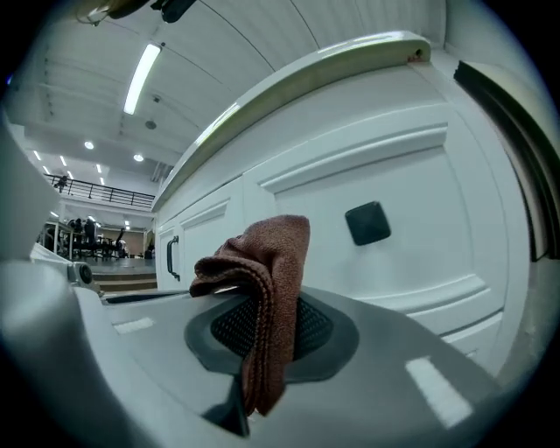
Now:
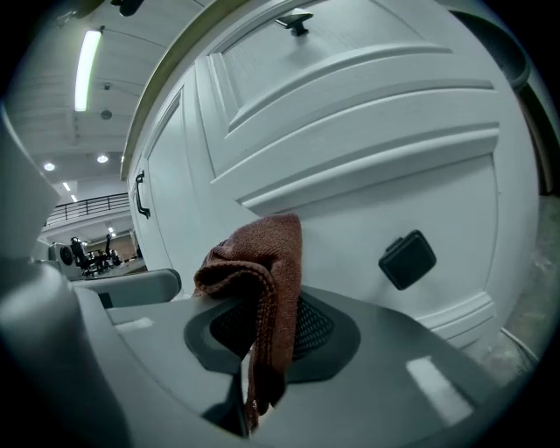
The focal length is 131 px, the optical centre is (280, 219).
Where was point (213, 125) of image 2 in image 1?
hidden
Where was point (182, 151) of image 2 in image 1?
hidden
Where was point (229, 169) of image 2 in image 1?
hidden
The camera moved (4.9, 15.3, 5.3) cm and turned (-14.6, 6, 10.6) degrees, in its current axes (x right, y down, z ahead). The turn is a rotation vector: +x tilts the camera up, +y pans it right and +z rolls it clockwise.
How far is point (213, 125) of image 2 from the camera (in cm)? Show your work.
In image 1: hidden, so can't triangulate
Estimated depth ≈ 11.5 cm
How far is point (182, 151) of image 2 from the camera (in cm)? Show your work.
In image 1: hidden, so can't triangulate
Estimated depth ≈ 15.3 cm
